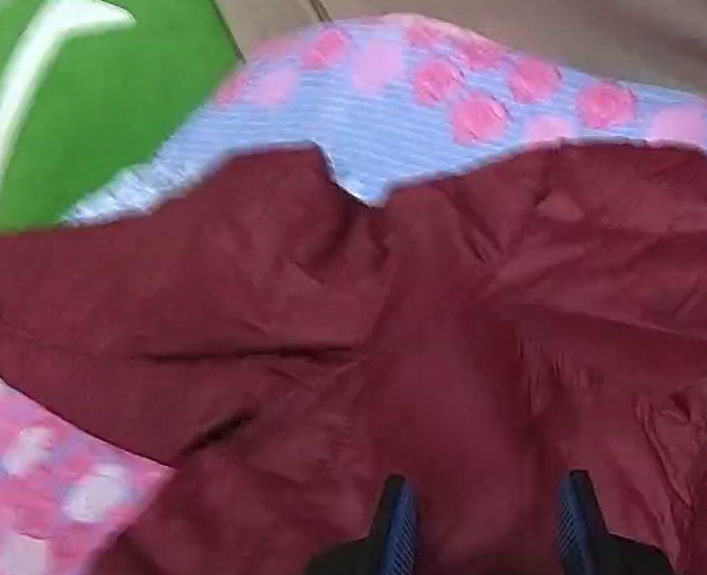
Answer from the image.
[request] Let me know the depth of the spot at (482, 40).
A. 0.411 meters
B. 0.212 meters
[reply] A
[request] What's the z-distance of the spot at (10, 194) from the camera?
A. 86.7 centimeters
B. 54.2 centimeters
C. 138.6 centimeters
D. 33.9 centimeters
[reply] B
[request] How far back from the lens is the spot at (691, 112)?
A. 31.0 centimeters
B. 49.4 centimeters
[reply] A
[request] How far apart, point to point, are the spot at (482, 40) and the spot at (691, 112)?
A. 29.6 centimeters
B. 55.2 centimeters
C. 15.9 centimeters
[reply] C
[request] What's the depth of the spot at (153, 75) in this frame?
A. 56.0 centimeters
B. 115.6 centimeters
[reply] A
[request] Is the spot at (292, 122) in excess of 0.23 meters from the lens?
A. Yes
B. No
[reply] A
